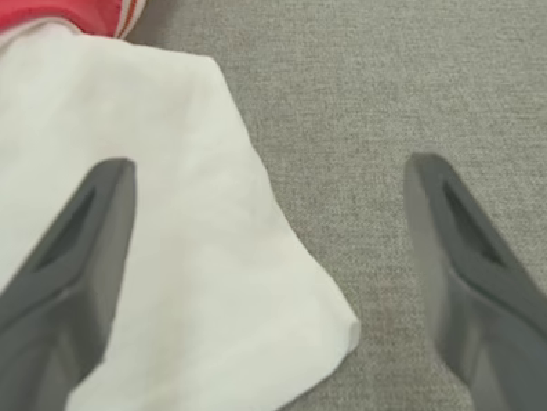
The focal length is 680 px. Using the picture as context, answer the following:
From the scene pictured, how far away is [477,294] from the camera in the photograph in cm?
8.3

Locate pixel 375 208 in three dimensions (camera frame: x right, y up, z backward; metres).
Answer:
(0.028, 0.000, -0.187)

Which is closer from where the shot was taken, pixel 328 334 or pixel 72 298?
pixel 72 298

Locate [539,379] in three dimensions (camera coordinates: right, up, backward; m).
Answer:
(0.028, -0.018, -0.072)

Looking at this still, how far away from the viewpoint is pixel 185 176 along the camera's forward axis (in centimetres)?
17.0

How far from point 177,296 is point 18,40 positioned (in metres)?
0.07

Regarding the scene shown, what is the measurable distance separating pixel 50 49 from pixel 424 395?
4.66 inches

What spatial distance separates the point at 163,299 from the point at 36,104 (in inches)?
2.13

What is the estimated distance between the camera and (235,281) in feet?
0.54

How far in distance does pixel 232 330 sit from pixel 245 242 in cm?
2.1

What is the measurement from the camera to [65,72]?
16.0cm

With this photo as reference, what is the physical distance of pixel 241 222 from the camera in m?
0.17

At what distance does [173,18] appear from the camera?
260 mm

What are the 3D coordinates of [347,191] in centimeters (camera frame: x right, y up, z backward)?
(2.1, 0.4, -19.1)

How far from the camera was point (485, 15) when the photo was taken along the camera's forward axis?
0.26 metres

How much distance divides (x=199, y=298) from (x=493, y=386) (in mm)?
95

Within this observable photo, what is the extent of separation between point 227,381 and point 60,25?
3.80 inches

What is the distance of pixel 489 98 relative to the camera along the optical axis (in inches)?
8.70

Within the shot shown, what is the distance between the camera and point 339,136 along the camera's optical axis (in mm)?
208
